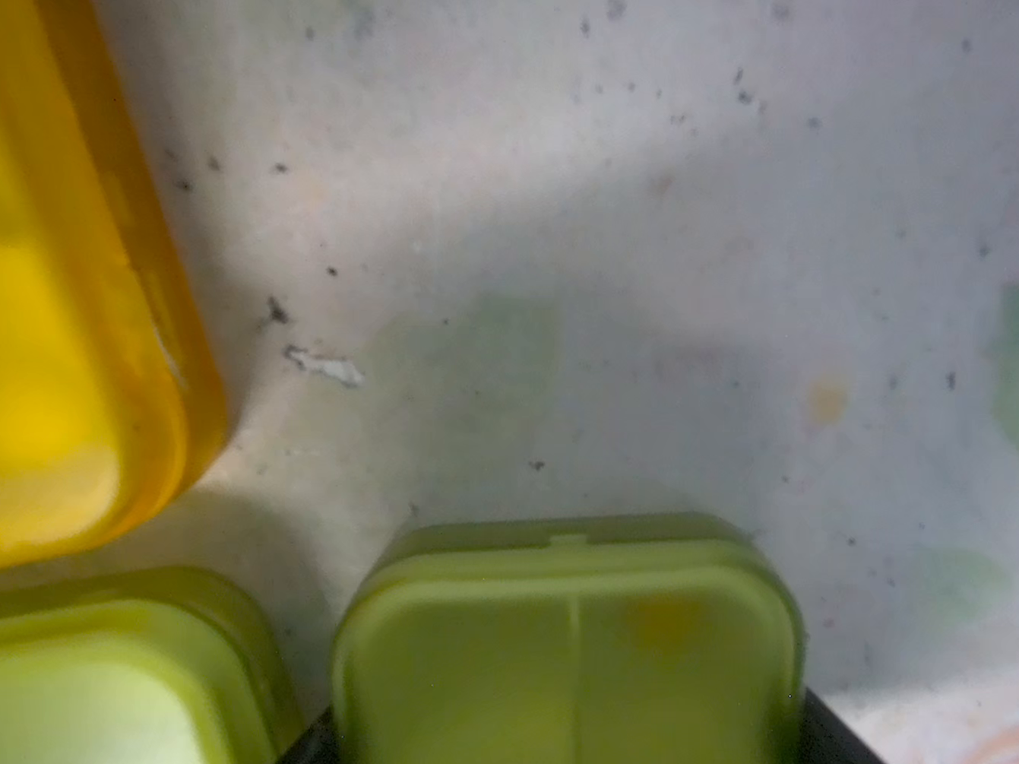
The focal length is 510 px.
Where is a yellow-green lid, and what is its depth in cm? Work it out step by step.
Location: (617, 732)
Opposite edges: (333, 687), (799, 687)
Size in the image = 799 - 333 = 466 px
Actual size ≈ 6.7 cm
Depth = focal length × actual size / size in the image = 510 × 6.7 / 466 = 7.3 cm
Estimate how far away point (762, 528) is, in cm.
9.4
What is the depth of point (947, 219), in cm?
8.1
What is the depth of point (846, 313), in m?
0.084
